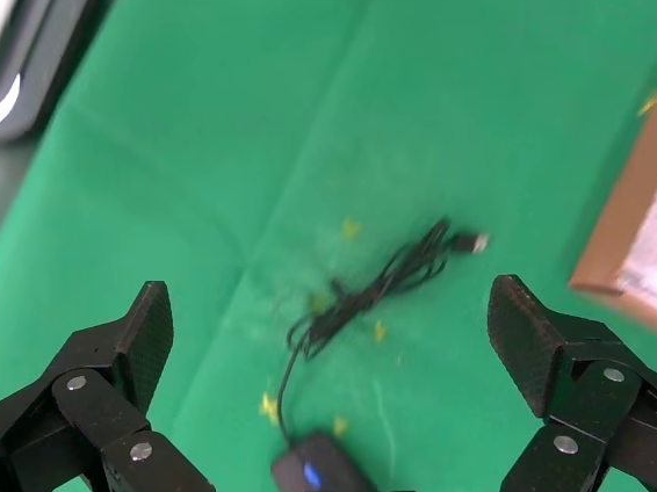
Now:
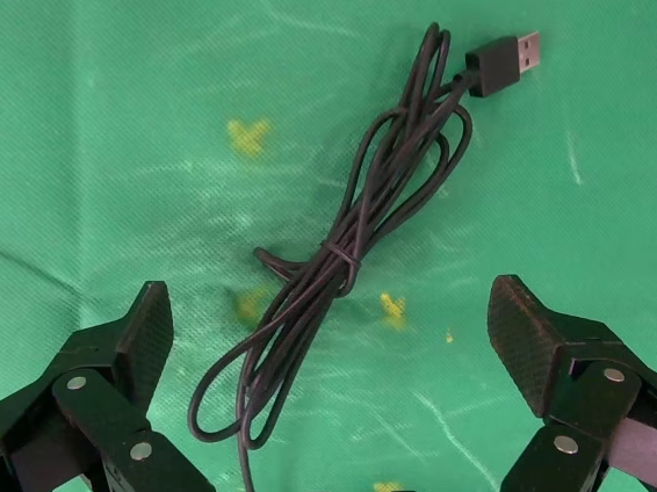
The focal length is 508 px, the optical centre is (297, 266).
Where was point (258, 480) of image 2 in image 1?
[283, 391]
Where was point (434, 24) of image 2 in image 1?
[445, 216]
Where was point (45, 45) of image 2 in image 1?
[285, 157]
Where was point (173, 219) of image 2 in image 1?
[303, 250]
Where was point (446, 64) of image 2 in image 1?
[445, 234]
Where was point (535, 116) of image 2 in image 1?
[476, 271]
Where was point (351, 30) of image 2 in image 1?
[411, 202]
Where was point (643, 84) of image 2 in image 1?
[528, 277]
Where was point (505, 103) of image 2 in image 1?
[464, 260]
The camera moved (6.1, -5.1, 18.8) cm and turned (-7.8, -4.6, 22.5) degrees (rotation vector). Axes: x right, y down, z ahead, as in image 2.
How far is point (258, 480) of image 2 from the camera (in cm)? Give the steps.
Match in image 1: (283, 391)
Lens distortion: small
Without the rotation = (283, 391) rotated by (7.8, 4.6, -22.5) degrees = (357, 310)
Shift in y = 310 − 480 = -170 px
Pixels from centre = 310 − 266 = 44 px
Depth = (focal length × move down − pixels from centre × move ahead) ÷ shift = (508 × (-5.1) − 44 × 18.8) ÷ (-170) = (-2590.8 − 827.2) ÷ (-170) = -3418 ÷ (-170) = 20.1 cm
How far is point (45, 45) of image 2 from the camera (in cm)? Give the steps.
Match in image 1: (285, 157)
Lens distortion: small
Without the rotation = (285, 157) rotated by (7.8, 4.6, -22.5) degrees = (269, 90)
Shift in x = 269 − 45 = 224 px
Pixels from centre = 269 − 297 = -28 px
Depth = (focal length × move right − pixels from centre × move ahead) ÷ shift = (508 × 6.1 − (-28) × 18.8) ÷ 224 = (3098.8 − (-526.4)) ÷ 224 = 3625.2 ÷ 224 = 16.2 cm
